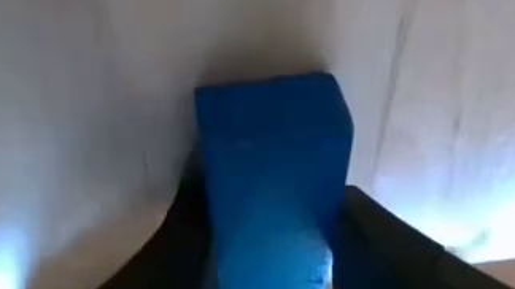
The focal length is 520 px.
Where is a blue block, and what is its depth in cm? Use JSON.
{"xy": [272, 123], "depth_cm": 7.9}
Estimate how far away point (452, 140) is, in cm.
9.7
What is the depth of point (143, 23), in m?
0.072
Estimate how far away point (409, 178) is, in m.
0.104
